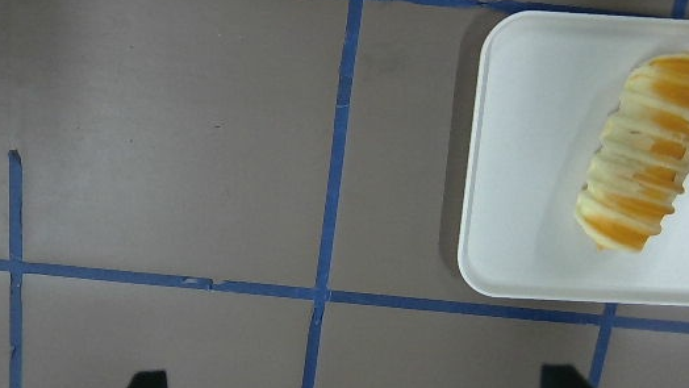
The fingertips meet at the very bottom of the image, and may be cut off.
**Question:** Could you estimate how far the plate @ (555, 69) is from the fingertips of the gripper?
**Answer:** My estimate: 36.3 centimetres.

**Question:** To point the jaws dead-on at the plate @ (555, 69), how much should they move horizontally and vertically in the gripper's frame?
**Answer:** Move 17.4 centimetres to the right and 9.9 centimetres up.

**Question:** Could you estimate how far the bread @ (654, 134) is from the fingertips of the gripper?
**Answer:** My estimate: 35.9 centimetres.

